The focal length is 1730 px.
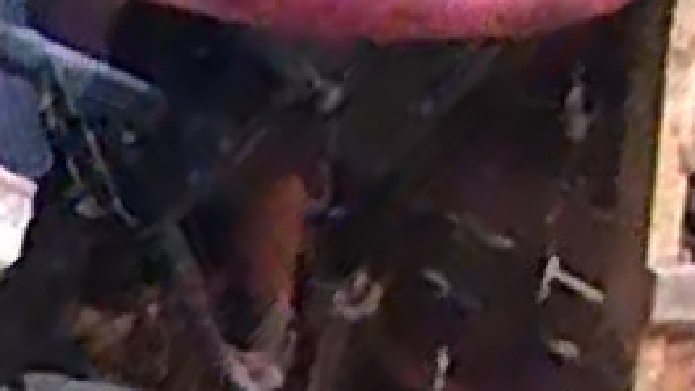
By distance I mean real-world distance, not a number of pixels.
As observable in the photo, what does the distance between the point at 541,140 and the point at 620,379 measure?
0.537ft

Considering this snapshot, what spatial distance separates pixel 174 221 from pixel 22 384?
4.98 inches

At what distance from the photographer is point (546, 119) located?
2.840 ft

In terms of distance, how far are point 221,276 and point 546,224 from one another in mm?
174

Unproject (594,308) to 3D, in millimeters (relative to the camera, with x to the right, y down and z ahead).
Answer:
(133, 61, 954)

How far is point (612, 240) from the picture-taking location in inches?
36.38

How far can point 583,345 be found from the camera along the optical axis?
960 mm

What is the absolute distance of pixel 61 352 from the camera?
939 millimetres

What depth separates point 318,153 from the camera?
0.884 metres

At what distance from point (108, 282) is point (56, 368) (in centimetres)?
5.7

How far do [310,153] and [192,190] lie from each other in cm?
6.9

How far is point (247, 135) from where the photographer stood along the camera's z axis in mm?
892

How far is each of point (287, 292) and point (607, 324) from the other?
0.175 meters

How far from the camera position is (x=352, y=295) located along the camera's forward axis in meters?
0.960

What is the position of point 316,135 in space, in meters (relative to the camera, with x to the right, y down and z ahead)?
(-0.016, -0.030, 0.877)

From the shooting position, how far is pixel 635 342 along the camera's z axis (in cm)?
95.9

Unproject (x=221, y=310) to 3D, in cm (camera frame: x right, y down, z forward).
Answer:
(-6.8, 6.2, 93.9)

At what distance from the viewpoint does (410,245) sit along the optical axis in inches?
39.53
